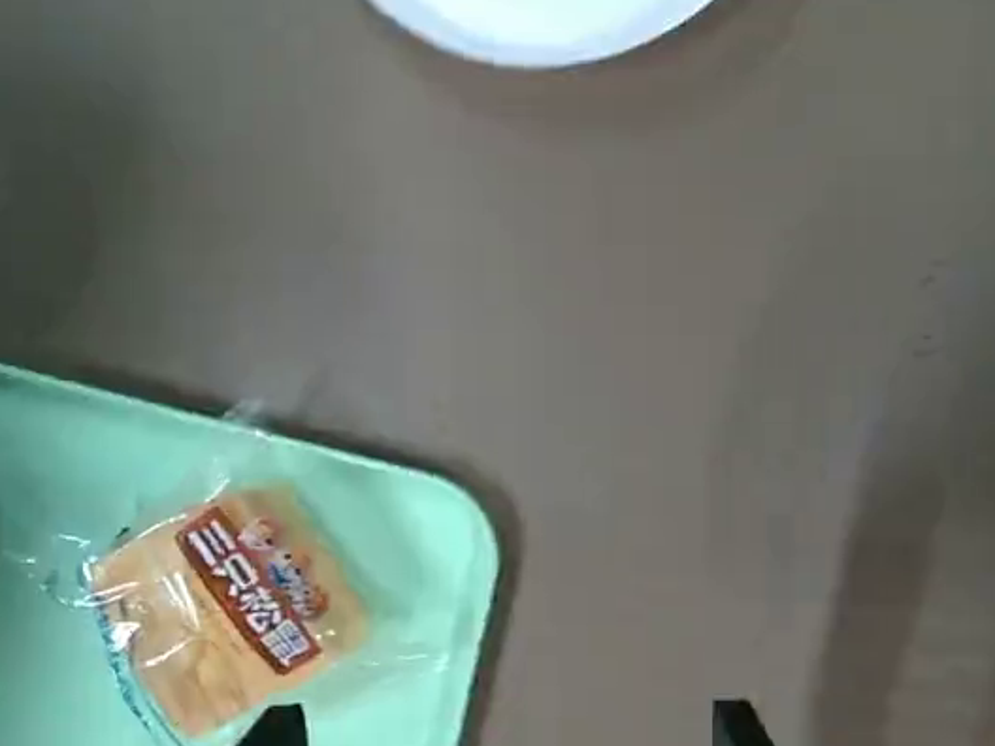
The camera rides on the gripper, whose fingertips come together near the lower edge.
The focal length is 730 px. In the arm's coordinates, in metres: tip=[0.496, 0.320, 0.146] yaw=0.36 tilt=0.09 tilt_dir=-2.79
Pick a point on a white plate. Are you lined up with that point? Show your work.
White plate: at (505, 32)
Spot straight below the gripper: (569, 548)
Error right in the picture ≈ -0.021 m
Error up in the picture ≈ 0.195 m
Picture right, in the arm's axes = (cos(yaw), sin(yaw)) = (cos(0.36), sin(0.36)) = (0.936, 0.352)
Picture up, in the arm's axes = (-sin(yaw), cos(yaw)) = (-0.352, 0.936)
Move = error right × picture right + error up × picture up = -0.021 × (0.936, 0.352) + 0.195 × (-0.352, 0.936) = (-0.088, 0.175) m
Target = tip + move = (0.496, 0.320) + (-0.088, 0.175) = (0.408, 0.495) m
Distance to move = √((-0.088)² + 0.175²) = 0.196 m
Lined up (within 0.02 m)? 0.196 ≥ 0.02, so no
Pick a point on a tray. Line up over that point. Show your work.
Tray: at (53, 456)
Spot straight below the gripper: (569, 548)
Error right in the picture ≈ -0.221 m
Error up in the picture ≈ 0.038 m
Picture right, in the arm's axes = (cos(yaw), sin(yaw)) = (cos(0.36), sin(0.36)) = (0.936, 0.352)
Picture up, in the arm's axes = (-sin(yaw), cos(yaw)) = (-0.352, 0.936)
Move = error right × picture right + error up × picture up = -0.221 × (0.936, 0.352) + 0.038 × (-0.352, 0.936) = (-0.220, -0.042) m
Target = tip + move = (0.496, 0.320) + (-0.220, -0.042) = (0.276, 0.278) m
Distance to move = √((-0.220)² + (-0.042)²) = 0.224 m
Lined up before moving (within 0.02 m)? 0.224 ≥ 0.02, so no
